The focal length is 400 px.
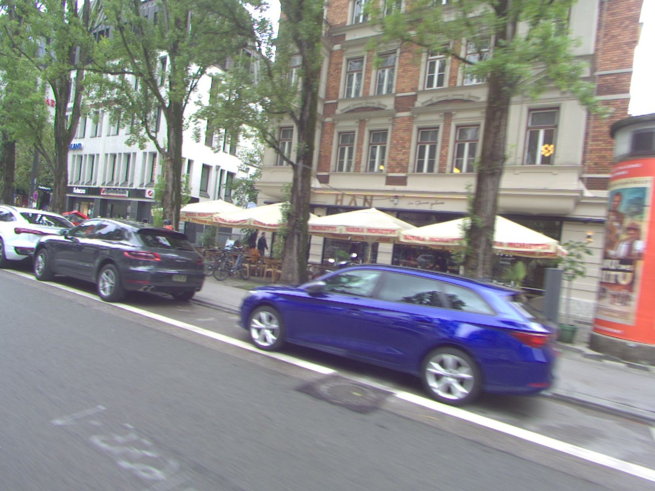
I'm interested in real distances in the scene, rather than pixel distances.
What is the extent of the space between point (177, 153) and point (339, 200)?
7861mm

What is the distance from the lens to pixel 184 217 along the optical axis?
16.9 m

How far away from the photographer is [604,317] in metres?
8.08

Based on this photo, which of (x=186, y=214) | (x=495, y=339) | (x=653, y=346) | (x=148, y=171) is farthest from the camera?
(x=148, y=171)

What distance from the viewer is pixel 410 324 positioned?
4739 mm

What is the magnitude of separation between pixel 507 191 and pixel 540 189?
42.4 inches

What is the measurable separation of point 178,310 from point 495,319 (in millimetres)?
6191

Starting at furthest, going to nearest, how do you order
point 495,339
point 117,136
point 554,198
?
point 117,136, point 554,198, point 495,339

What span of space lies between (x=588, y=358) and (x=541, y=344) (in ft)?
14.7

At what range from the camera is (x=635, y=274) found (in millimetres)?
7616

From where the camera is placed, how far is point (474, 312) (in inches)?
178

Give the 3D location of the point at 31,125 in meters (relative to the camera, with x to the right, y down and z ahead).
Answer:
(-14.00, -5.46, 19.92)

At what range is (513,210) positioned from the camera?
49.8 ft

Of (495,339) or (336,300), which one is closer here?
(495,339)

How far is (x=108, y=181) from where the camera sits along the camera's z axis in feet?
106

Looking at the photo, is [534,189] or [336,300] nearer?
[336,300]

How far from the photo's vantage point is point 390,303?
194 inches

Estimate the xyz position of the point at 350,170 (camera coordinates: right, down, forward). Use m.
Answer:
(1.16, -3.54, 19.81)

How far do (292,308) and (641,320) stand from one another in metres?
6.83

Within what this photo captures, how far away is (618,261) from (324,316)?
652 cm

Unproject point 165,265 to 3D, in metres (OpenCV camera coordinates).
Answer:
(-3.18, 0.39, 8.08)

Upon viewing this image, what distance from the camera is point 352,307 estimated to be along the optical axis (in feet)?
16.8

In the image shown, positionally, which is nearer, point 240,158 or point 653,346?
point 653,346
